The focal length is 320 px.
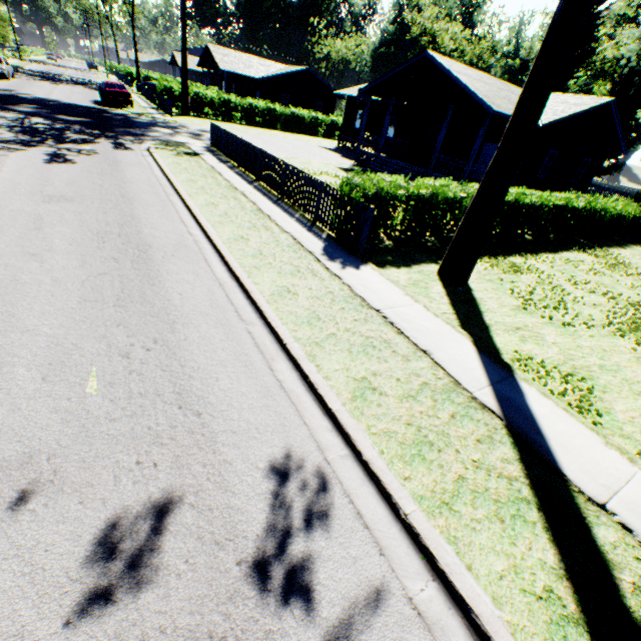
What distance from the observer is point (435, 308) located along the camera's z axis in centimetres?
691

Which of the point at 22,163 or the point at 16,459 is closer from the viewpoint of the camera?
the point at 16,459

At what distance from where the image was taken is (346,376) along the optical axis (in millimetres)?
4473

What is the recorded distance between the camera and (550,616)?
257cm

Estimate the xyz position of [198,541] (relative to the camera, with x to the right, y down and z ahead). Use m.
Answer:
(-1.00, 1.82, 2.65)

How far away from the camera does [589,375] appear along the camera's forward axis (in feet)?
19.2

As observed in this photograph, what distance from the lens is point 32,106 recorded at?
18.9 meters

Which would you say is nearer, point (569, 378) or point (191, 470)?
point (191, 470)

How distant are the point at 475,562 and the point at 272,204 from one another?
34.4 feet

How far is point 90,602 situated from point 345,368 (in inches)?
131

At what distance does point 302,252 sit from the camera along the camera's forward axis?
25.8 feet

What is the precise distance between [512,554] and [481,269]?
8.19 meters

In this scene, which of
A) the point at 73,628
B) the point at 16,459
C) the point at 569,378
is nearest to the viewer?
the point at 73,628

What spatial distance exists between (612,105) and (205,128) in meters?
27.8

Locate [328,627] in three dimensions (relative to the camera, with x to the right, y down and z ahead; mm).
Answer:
(55, 2258, 2357)

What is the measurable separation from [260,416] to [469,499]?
239 centimetres

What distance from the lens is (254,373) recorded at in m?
4.36

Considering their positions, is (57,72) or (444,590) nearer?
(444,590)

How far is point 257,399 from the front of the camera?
3996mm

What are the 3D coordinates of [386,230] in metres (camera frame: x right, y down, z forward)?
(1.88, -2.57, 9.19)

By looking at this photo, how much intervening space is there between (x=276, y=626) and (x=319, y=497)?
100 cm

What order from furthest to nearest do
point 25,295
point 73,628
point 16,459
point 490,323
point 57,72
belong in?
point 57,72
point 490,323
point 25,295
point 16,459
point 73,628

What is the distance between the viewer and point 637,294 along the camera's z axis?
34.0 ft
